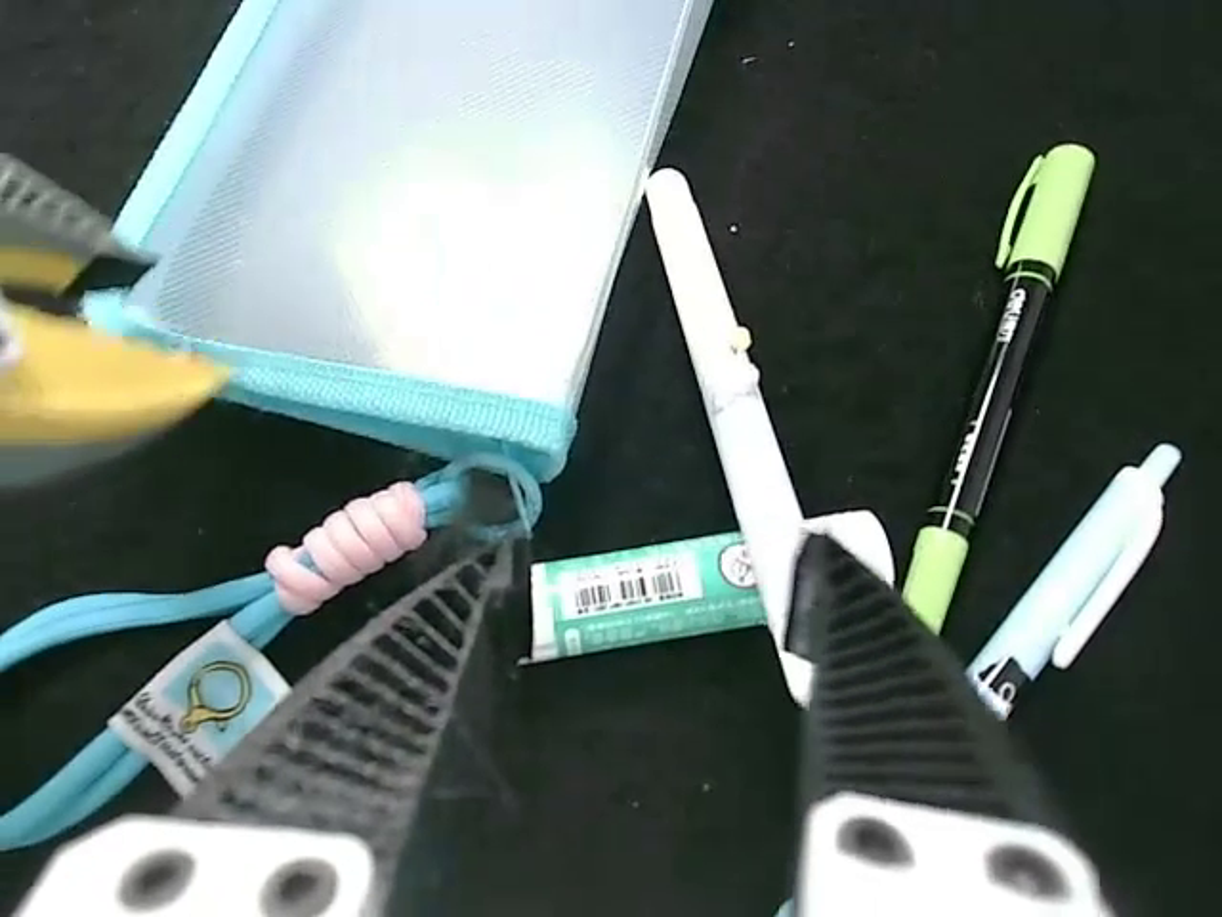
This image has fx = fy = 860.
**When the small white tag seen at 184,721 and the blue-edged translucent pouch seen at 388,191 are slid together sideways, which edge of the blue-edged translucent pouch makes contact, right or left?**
Left.

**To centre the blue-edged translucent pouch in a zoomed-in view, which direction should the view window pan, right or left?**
Left.

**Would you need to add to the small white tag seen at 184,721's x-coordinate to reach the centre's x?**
Yes.

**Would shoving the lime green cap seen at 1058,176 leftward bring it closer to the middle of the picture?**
Yes.

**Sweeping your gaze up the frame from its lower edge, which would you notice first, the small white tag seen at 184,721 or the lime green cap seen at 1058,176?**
The small white tag.

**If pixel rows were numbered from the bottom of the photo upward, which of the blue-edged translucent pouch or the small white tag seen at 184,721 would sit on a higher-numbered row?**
The blue-edged translucent pouch.

